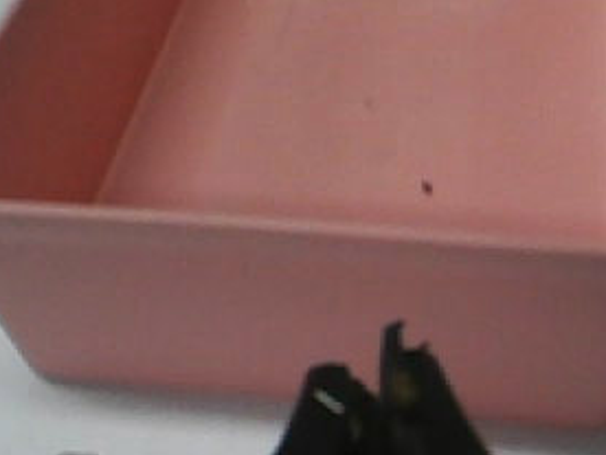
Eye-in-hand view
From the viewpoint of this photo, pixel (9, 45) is 15.6 in away.
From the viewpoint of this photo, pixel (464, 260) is 12.3 in away.
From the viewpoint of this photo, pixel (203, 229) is 12.7 in away.
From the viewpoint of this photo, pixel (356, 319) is 13.7 in away.
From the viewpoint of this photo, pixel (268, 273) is 13.2 in away.
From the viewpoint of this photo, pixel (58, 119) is 17.2 in away.
